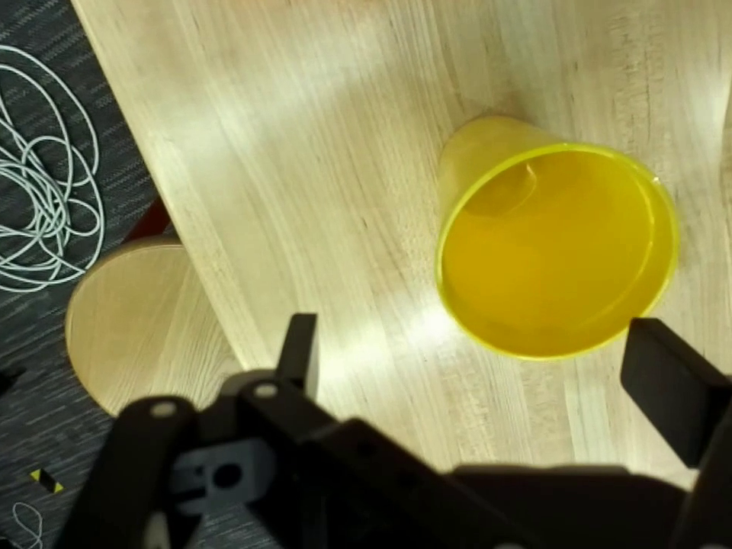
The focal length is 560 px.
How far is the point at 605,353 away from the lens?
36.8 cm

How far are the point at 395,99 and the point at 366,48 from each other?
0.099 feet

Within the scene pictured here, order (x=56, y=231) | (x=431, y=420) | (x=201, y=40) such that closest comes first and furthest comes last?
(x=201, y=40), (x=431, y=420), (x=56, y=231)

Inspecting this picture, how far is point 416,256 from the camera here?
0.342 meters

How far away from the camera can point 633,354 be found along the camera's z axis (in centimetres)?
15.5

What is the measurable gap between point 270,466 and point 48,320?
5.396ft

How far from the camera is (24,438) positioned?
5.602 ft

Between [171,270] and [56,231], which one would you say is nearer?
[171,270]

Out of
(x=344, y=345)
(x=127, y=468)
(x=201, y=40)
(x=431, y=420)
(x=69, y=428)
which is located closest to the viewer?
(x=127, y=468)

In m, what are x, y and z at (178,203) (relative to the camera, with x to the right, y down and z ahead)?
(-0.111, -0.042, 0.333)

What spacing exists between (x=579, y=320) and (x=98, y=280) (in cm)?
64.4

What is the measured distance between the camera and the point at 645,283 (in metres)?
0.212

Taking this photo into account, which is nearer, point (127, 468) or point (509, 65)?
point (127, 468)

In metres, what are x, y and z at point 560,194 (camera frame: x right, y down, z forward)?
(0.101, -0.042, 0.289)

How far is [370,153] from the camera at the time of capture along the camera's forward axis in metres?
0.316

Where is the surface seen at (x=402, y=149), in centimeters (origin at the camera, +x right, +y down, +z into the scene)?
(2.1, -7.1, 31.4)

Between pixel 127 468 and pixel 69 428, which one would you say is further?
pixel 69 428

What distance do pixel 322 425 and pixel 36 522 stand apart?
221.9 centimetres

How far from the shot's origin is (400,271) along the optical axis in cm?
34.7

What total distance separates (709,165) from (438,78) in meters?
0.161

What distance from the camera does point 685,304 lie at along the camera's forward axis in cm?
35.0

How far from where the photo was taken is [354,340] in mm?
370

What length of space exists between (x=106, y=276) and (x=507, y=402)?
0.540m
